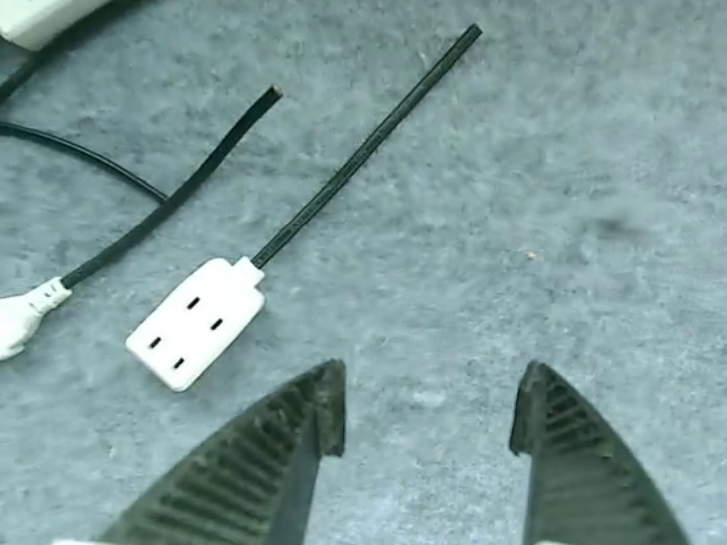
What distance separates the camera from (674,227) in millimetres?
236

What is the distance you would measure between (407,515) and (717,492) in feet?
0.425

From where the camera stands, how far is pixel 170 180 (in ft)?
0.809

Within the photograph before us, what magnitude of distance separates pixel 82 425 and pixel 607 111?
0.831ft

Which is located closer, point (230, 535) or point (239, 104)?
point (230, 535)

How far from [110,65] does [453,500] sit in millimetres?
228

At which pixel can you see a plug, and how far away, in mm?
(7, 318), 244 mm

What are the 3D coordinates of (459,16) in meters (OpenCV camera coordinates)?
(0.038, -0.102, 0.236)

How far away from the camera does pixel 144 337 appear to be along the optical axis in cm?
23.1

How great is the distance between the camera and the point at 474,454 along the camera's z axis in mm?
249

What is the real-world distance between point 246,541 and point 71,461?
21.3 centimetres

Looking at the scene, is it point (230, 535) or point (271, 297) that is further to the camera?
point (271, 297)

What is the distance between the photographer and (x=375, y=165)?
242mm

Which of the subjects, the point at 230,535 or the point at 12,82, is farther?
the point at 12,82

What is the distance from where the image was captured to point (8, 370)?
257 millimetres

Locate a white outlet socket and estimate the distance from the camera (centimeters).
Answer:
[194,325], 23.1 centimeters

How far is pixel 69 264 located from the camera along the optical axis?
25.3 centimetres

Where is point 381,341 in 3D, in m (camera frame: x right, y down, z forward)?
(0.008, 0.029, 0.247)

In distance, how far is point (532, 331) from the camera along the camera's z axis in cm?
24.3
